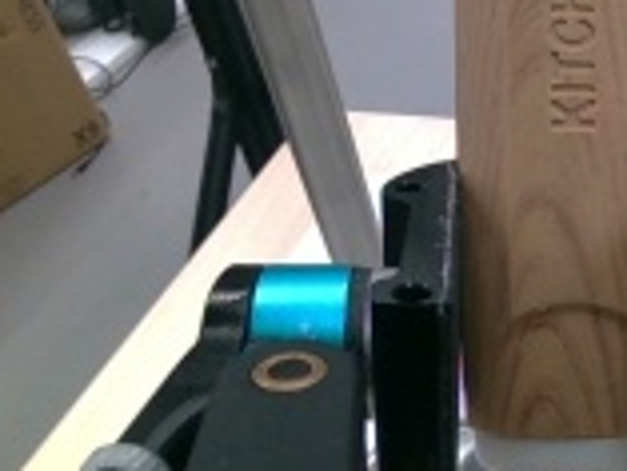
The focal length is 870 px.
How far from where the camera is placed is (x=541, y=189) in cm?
9.0

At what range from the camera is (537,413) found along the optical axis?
0.09m

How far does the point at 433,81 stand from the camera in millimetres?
1919

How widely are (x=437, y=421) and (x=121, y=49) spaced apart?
2.33m

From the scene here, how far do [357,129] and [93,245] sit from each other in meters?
1.12

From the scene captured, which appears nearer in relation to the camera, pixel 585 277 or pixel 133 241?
pixel 585 277

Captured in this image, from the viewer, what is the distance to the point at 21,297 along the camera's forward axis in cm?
168.7

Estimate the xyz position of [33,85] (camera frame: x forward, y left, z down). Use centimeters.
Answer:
(187.6, 55.4, -30.7)

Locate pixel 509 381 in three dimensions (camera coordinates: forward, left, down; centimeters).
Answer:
(9.5, -2.2, 1.6)

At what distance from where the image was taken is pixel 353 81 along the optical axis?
2.00 m

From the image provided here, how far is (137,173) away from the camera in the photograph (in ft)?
6.30

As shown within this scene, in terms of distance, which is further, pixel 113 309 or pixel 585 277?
pixel 113 309

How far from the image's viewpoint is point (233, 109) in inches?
57.58

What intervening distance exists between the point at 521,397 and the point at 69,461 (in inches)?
19.25

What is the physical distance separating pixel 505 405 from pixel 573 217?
0.073 ft

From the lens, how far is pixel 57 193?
6.319 feet

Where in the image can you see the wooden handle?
(557,77)
